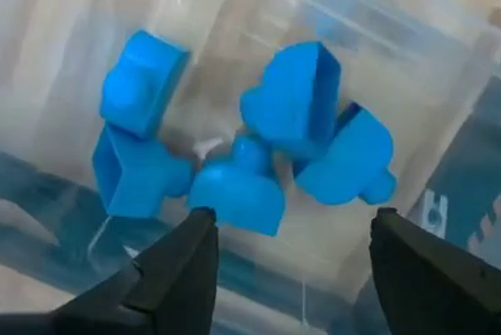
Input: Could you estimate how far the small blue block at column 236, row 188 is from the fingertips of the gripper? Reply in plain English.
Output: approx 0.166 meters
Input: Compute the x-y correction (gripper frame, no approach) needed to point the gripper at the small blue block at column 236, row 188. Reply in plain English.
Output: Move the gripper 0.024 meters to the left and 0.060 meters down.
